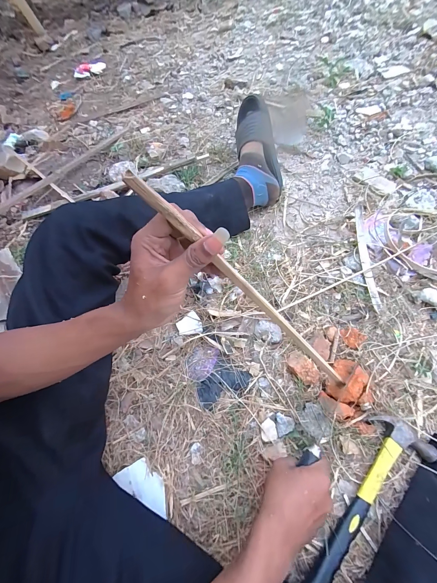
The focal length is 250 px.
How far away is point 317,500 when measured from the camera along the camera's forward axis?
0.301m

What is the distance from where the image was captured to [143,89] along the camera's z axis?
1.059 m

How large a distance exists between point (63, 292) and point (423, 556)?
569 millimetres

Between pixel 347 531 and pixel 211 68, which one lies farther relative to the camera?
pixel 211 68

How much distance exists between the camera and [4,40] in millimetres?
1488

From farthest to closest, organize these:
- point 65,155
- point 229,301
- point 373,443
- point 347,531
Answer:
point 65,155, point 229,301, point 373,443, point 347,531

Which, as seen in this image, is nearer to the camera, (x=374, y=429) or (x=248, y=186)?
(x=374, y=429)

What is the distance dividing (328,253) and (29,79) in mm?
1633

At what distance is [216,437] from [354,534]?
0.706 feet

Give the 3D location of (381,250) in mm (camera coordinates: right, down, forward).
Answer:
(373, -93, 558)

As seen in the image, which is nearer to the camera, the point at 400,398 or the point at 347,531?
the point at 347,531

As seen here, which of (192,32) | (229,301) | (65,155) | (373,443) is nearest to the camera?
(373,443)

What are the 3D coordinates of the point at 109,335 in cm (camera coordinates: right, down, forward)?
(-10.8, 4.3, 25.5)

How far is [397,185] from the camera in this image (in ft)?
2.132

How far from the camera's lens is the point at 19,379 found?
26.9 cm

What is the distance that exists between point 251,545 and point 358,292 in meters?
0.447

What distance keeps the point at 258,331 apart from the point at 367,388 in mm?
204

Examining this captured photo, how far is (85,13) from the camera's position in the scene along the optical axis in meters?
1.615

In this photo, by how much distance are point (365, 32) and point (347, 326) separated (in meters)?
1.341

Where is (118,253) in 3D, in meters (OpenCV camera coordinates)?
(-0.174, -0.067, 0.440)

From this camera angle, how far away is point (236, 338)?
49.1cm

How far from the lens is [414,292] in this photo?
50.7 cm

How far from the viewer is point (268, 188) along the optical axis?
597 millimetres
